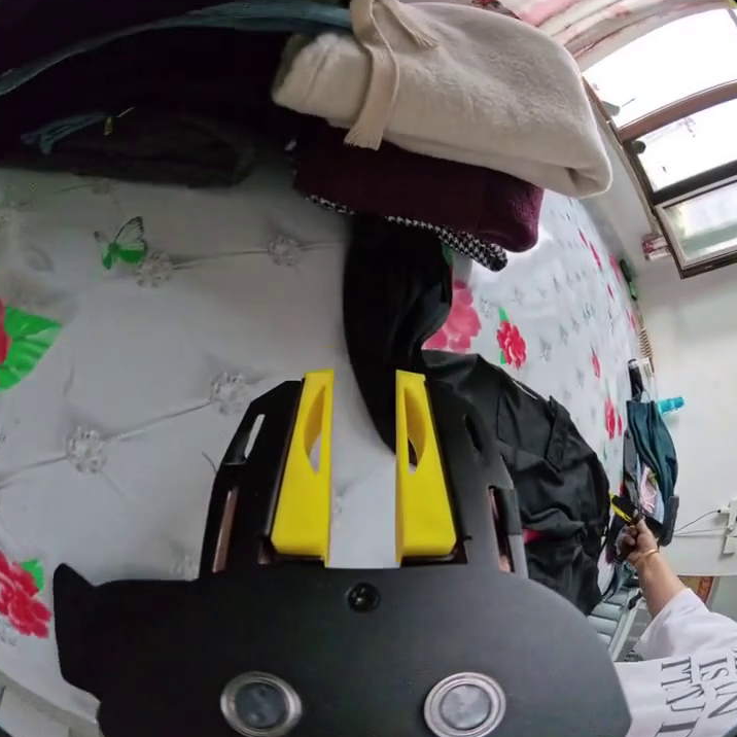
What's the z-distance of the surface at 278,280 from the camera, in centimetres? Use a full sentence.
Measured from the camera, the surface at 278,280 is 24.5 cm away.
Find the distance between the surface at 202,435 and the camera. (in centimetres) Use a full sentence.
The surface at 202,435 appears at a camera distance of 19.1 cm.
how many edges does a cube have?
12 edges
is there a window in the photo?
yes, at the upper right
camera to the flowered bed cover at pixel 130,353 distance pls
(in centimetres) Use a full sentence.
The camera sees the flowered bed cover at pixel 130,353 at a depth of 17.2 cm.
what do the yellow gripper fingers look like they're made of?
plastic
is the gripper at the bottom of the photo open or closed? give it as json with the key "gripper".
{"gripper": "open"}
I'd like to know the distance between the surface at 278,280 and the flowered bed cover at pixel 130,353. (in centimetres) Use a full sentence.
The actual distance between the surface at 278,280 and the flowered bed cover at pixel 130,353 is close to 13.9 cm.
